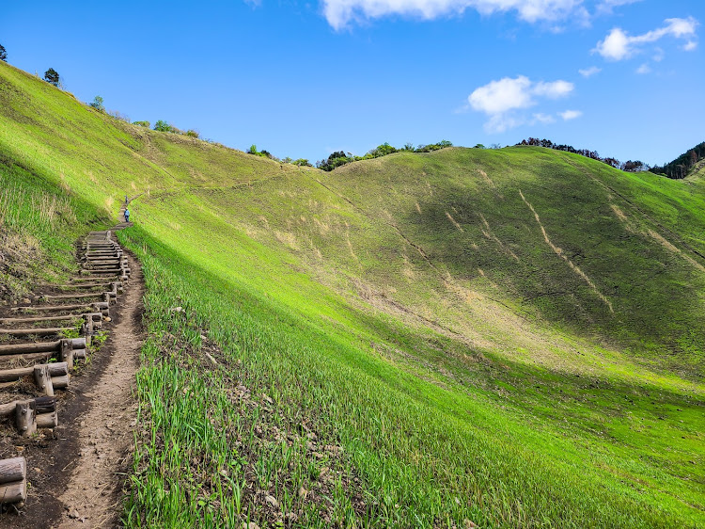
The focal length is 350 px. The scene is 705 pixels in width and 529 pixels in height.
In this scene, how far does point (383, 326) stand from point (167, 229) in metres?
26.0

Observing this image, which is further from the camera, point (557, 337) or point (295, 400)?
point (557, 337)

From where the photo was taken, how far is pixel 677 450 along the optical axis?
26172 millimetres

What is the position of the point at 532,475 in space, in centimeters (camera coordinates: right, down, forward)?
(675, 792, 1302)

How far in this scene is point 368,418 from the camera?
497 inches

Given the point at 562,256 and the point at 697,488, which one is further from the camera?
the point at 562,256

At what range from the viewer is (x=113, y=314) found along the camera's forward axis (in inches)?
532

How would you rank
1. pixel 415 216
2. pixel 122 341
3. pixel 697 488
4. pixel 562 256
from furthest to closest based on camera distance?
1. pixel 415 216
2. pixel 562 256
3. pixel 697 488
4. pixel 122 341

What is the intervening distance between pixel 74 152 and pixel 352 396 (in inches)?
2053

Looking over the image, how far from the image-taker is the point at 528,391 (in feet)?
107

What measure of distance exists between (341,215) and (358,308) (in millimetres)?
33222

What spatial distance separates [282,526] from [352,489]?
2.27 meters

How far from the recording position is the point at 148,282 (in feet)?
55.7

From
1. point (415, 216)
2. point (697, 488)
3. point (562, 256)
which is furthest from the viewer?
point (415, 216)

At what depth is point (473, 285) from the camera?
57.0m

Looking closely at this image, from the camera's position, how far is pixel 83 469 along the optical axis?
610cm

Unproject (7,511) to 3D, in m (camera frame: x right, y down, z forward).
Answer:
(-4.94, 3.53, 4.96)

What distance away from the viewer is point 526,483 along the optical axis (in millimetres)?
12086

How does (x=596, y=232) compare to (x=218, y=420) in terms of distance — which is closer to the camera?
(x=218, y=420)

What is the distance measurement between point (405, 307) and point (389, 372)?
25.3 metres

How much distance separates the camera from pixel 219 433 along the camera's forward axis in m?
7.96

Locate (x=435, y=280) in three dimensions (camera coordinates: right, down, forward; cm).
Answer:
(1359, 253, 5669)

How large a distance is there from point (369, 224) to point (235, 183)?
2897 centimetres
